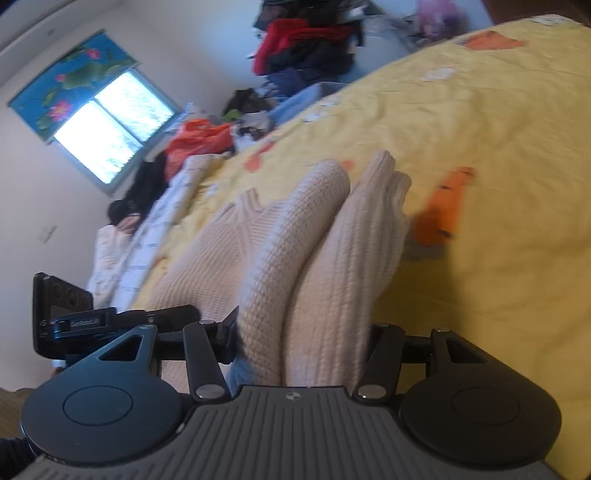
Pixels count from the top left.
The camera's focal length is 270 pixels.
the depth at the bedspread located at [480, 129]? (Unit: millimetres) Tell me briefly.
The distance between the lens and the bedspread located at [480, 129] is 206mm.
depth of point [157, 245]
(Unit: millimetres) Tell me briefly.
Along the camera's viewing axis, point [157, 245] is 687mm out.
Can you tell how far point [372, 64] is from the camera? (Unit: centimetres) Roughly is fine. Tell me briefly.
The distance from the camera to point [372, 64] is 131cm.
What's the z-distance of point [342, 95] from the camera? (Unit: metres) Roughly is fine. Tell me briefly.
From the viewpoint of this photo, point [342, 95] is 0.54m away.
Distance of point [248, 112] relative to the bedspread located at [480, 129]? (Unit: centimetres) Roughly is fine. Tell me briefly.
Point [248, 112] lies at a distance from the bedspread located at [480, 129] of about 240cm.
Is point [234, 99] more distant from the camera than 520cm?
no
